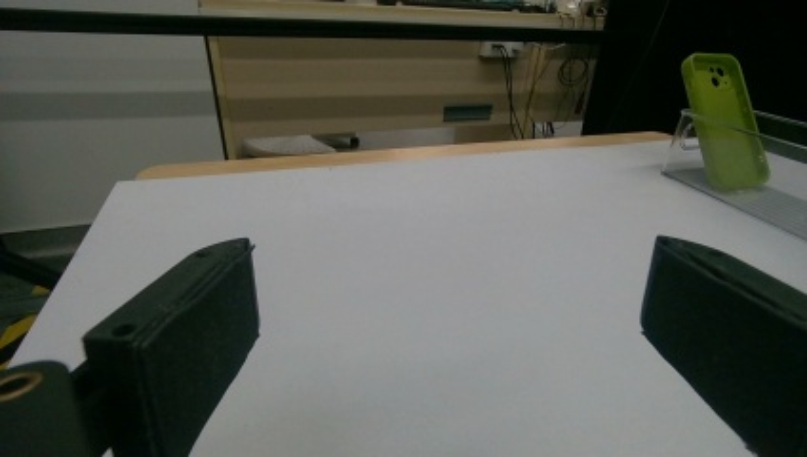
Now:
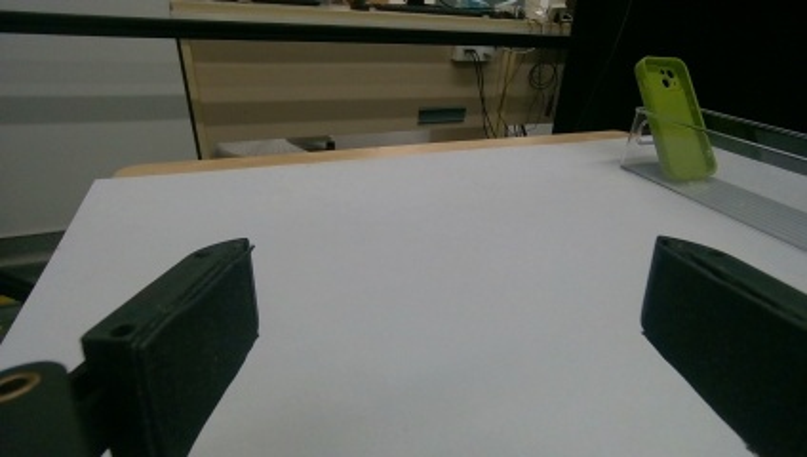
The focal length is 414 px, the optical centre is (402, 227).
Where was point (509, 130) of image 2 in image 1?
[536, 128]
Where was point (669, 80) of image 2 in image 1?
[718, 79]
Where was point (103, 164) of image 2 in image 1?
[133, 159]
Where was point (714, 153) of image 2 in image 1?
[768, 159]
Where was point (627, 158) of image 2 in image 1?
[669, 164]
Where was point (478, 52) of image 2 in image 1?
[507, 47]
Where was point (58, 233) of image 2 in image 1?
[86, 228]
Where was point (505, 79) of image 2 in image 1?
[534, 75]
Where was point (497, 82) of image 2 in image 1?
[526, 79]
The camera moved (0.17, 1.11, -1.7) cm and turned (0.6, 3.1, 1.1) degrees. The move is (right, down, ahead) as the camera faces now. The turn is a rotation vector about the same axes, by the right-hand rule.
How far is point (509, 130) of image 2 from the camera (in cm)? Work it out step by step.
Same point in image 1: (536, 128)
Lens distortion: small
Without the rotation = (536, 128) rotated by (-0.6, -3.1, -1.1) degrees = (510, 132)
Disparity in y = 132 - 130 = 2 px, too small to triangulate
Depth ≈ 183.1 cm
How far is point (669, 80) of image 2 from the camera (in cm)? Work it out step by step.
Same point in image 1: (718, 79)
Lens distortion: small
Without the rotation = (718, 79) rotated by (-0.6, -3.1, -1.1) degrees = (680, 84)
Disparity in x = 680 - 669 = 11 px
Pixels from centre = 680 - 402 = 278 px
Depth = (focal length * move right - pixels from centre * move ahead) / disparity = (414 * 0.17 - 278 * (-1.7)) / 11 = (70.38 - (-472.6)) / 11 = 542.98 / 11 = 49.4 cm
